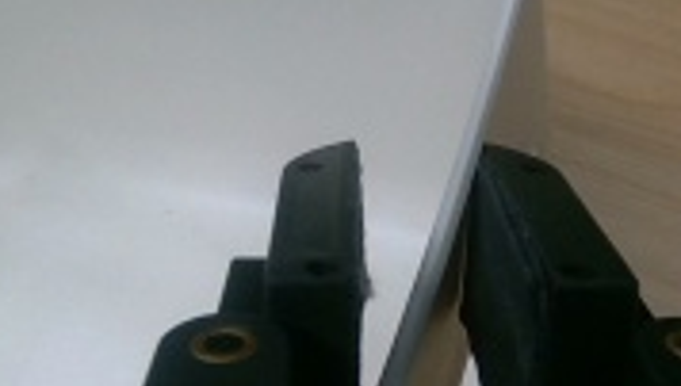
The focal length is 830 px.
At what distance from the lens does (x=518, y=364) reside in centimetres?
7.9

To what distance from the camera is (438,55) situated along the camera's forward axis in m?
0.197

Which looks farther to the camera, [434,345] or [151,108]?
[151,108]

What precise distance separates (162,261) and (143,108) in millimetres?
48

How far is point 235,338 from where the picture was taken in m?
0.072

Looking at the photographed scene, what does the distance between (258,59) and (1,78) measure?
9.9 cm

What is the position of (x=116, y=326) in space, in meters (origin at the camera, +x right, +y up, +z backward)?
(-0.069, -0.041, -0.255)

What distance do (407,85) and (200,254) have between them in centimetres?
9.1

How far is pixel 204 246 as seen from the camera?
260 mm

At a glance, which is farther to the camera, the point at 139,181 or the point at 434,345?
the point at 139,181

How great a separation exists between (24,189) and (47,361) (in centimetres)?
6.2

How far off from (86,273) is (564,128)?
16.3 centimetres

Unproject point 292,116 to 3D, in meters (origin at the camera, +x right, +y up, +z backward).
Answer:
(-0.013, 0.021, -0.232)

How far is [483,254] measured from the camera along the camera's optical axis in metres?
0.090

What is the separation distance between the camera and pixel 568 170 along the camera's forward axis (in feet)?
0.875

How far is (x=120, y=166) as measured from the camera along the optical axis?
272 millimetres

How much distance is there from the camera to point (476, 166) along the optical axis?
3.79 inches

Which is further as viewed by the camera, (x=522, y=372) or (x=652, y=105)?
(x=652, y=105)

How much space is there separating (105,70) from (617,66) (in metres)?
0.170

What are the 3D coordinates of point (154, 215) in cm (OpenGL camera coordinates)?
(-6.0, -0.7, -26.9)

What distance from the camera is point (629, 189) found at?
0.847 ft
